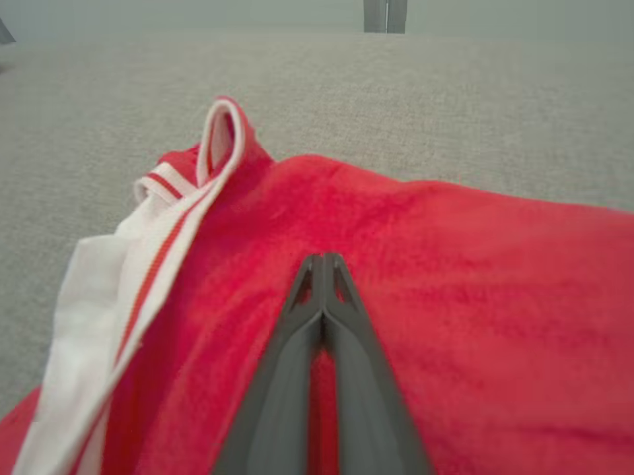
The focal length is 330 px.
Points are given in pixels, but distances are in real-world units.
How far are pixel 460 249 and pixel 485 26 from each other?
1.805 ft

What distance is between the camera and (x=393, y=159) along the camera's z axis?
15.7 centimetres

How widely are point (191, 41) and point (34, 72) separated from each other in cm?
14.9

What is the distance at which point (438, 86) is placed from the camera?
7.83 inches

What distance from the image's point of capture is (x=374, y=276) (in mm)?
113

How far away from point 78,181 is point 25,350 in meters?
0.093

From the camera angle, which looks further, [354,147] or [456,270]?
[354,147]

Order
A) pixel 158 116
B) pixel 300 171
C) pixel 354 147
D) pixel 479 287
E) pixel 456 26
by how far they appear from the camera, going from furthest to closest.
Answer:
pixel 456 26, pixel 158 116, pixel 354 147, pixel 300 171, pixel 479 287

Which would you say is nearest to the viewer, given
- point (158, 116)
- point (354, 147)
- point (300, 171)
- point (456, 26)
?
point (300, 171)

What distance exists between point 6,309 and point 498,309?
0.185 meters

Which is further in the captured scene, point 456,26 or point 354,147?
point 456,26

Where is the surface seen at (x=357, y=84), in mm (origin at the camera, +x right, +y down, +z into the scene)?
(26, -99, 208)

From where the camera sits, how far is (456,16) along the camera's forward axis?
0.501 meters

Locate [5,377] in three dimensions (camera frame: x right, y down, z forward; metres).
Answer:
(-0.111, 0.050, 0.109)

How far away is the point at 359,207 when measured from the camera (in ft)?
0.420

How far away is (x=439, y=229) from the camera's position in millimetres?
122

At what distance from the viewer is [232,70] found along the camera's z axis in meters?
0.236

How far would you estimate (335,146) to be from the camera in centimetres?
16.7

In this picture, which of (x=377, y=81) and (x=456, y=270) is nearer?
(x=456, y=270)

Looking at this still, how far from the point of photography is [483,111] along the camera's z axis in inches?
7.01

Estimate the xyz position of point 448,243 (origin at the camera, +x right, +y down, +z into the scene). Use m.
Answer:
(0.047, 0.002, 0.118)

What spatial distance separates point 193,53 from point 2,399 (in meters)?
0.265

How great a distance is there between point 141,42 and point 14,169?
186 mm
